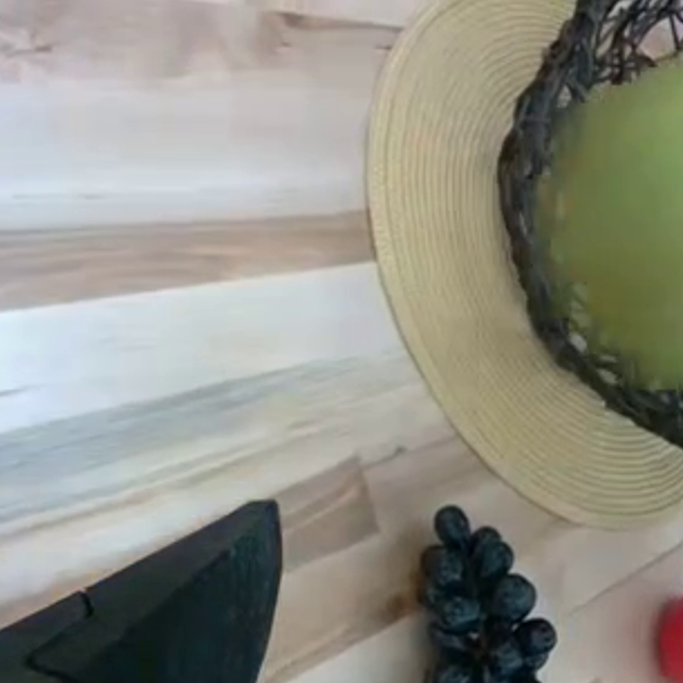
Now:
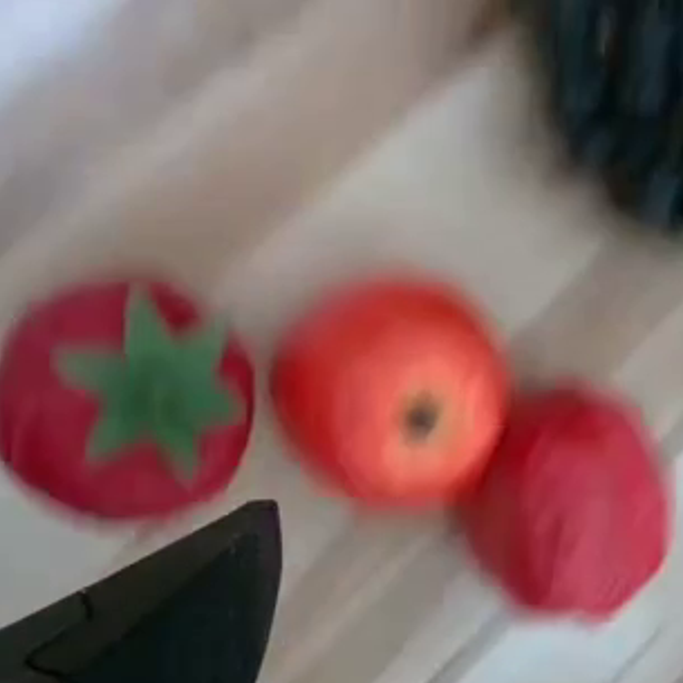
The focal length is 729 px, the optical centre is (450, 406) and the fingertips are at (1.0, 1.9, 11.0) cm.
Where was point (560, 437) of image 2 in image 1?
out of view
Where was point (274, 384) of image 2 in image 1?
out of view
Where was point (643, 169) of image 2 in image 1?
out of view
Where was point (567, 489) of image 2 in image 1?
out of view
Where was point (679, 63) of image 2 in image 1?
[522, 676]
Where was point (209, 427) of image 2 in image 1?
out of view
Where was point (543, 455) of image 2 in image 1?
out of view
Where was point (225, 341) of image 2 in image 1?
out of view
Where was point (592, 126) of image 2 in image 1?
out of view
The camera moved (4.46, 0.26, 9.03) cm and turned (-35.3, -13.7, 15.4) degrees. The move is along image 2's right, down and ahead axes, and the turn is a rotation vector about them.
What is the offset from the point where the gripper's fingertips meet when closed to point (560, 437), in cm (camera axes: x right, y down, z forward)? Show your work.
Match in image 1: out of view, so can't triangulate
Depth ≈ 25.0 cm
Right of the camera = (x − centre x) × depth ÷ focal length = (560 − 450) × 25.0 ÷ 729 = 3.8 cm
Down from the camera = (y − centre y) × depth ÷ focal length = (437 − 406) × 25.0 ÷ 729 = 1.1 cm
From the fingertips = (right, down, depth) − fingertips = (3.8, 1.1, 25.0) − (1.0, 1.9, 11.0) = (2.8, -0.8, 14.0) cm
Between the fingers? no
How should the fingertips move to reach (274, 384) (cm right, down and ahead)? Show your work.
Match in image 1: out of view, so can't triangulate
Depth ≈ 22.8 cm
Right of the camera = (x − centre x) × depth ÷ focal length = (274 − 450) × 22.8 ÷ 729 = -5.5 cm
Down from the camera = (y − centre y) × depth ÷ focal length = (384 − 406) × 22.8 ÷ 729 = -0.7 cm
From the fingertips = (right, down, depth) − fingertips = (-5.5, -0.7, 22.8) − (1.0, 1.9, 11.0) = (-6.5, -2.6, 11.8) cm
Between the fingers? no
